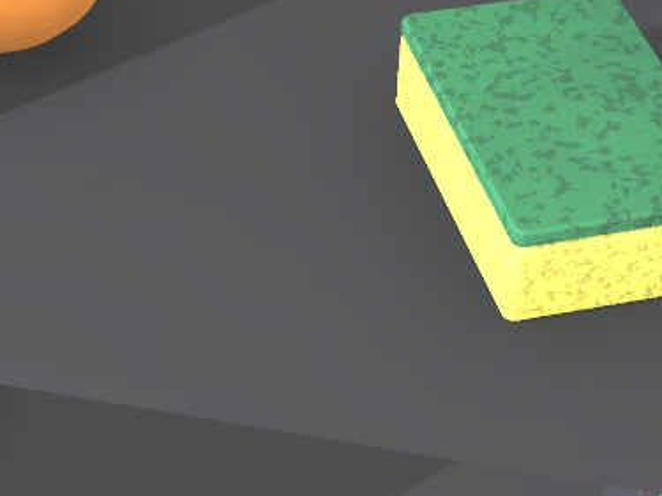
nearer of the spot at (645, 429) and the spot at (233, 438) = spot at (645, 429)
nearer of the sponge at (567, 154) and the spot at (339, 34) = sponge at (567, 154)
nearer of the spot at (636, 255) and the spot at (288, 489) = spot at (636, 255)
